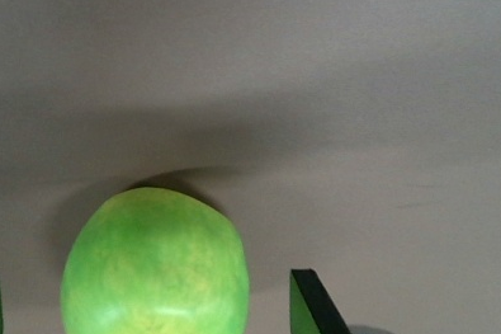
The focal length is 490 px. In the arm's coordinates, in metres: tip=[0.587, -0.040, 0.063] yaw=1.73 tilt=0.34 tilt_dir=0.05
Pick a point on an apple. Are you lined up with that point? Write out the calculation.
Apple: pixel (156, 292)
Going straight down, the gripper lands at: (151, 223)
Error right in the picture ≈ 0.003 m
Error up in the picture ≈ -0.013 m
Picture right, in the arm's axes = (cos(yaw), sin(yaw)) = (cos(1.73), sin(1.73)) = (-0.159, 0.987)
Picture up, in the arm's axes = (-sin(yaw), cos(yaw)) = (-0.987, -0.159)
Move = error right · picture right + error up · picture up = 0.003 · (-0.159, 0.987) + (-0.013) · (-0.987, -0.159) = (0.012, 0.005) m
Target = tip + move = (0.587, -0.040) + (0.012, 0.005) = (0.599, -0.035) m
Length of the move = √(0.012² + 0.005²) = 0.013 m
Lined up (within 0.02 m)? 0.013 < 0.02, so yes
